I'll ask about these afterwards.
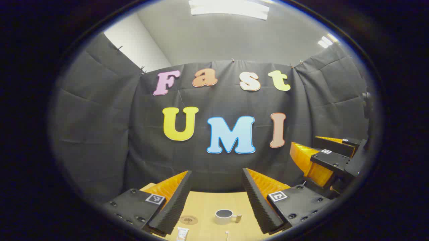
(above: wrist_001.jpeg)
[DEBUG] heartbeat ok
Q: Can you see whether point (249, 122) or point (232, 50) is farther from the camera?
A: point (232, 50)
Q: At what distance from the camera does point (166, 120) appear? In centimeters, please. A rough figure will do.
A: 105
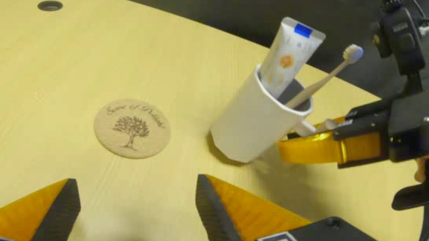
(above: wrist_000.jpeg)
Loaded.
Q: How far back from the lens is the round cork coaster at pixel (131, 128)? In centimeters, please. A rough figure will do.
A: 29
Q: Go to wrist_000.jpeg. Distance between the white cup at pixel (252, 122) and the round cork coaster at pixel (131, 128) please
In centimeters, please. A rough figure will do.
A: 14
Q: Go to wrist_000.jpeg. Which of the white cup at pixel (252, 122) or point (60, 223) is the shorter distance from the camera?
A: point (60, 223)
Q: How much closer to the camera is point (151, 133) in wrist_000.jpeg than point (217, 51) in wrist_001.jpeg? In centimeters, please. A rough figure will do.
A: 237
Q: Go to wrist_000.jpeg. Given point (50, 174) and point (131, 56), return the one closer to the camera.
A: point (50, 174)
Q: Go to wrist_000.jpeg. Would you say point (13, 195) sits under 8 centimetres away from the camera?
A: No
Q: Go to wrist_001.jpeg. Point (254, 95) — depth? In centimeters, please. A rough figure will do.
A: 107
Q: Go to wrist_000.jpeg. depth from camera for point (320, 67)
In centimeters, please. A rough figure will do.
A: 80
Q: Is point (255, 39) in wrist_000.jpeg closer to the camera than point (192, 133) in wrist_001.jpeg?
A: Yes
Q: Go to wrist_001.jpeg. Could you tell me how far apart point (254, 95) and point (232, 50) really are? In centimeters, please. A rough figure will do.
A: 256
